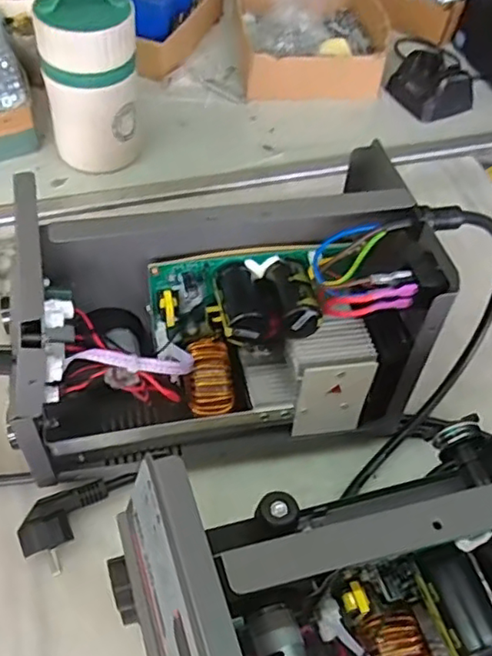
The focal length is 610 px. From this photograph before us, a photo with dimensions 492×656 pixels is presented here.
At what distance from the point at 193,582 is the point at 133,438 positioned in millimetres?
192

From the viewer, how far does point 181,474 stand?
0.926 ft

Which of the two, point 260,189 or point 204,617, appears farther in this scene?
point 260,189

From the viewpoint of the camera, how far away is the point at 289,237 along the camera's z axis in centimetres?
43.0

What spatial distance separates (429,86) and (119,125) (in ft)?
1.309

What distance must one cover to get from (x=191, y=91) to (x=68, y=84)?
0.738 ft

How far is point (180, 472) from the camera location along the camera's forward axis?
0.283 metres

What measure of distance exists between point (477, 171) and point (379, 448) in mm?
411

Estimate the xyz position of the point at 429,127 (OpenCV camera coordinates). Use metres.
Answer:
(0.231, -0.252, 0.826)

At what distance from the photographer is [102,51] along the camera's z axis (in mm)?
594

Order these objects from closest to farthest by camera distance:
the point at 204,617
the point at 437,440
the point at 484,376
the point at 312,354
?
the point at 204,617 < the point at 437,440 < the point at 312,354 < the point at 484,376

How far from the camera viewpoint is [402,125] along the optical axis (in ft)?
2.734

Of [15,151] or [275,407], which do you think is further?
[15,151]

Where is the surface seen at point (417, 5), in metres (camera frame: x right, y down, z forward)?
(0.232, -0.436, 0.903)

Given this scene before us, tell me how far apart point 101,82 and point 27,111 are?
11.1 centimetres

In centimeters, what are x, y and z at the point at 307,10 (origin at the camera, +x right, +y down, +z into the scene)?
(7.6, -40.4, 83.7)

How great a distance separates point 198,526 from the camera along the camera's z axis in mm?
269

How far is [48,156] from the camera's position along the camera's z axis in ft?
2.318

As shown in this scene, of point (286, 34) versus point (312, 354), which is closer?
point (312, 354)

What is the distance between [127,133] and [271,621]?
0.520 meters

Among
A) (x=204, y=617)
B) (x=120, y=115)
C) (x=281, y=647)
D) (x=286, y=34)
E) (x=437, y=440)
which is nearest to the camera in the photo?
(x=204, y=617)

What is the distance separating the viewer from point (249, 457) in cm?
49.6

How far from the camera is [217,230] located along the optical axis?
424 millimetres
